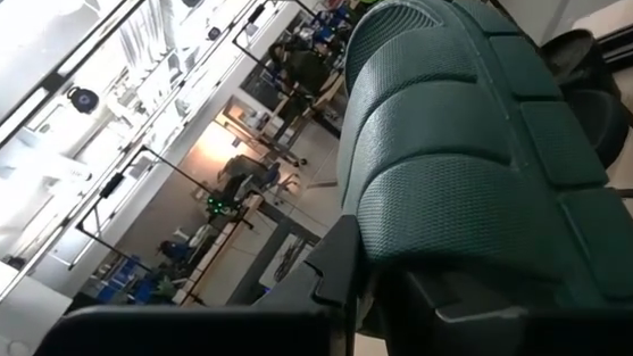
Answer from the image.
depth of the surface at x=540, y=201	8.1 centimeters
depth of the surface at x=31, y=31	248.0 centimeters
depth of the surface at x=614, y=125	25.2 centimeters
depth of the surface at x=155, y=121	437.1 centimeters
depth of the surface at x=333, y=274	6.9 centimeters
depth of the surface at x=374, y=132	10.2 centimeters
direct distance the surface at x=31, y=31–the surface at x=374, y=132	317.6 centimeters
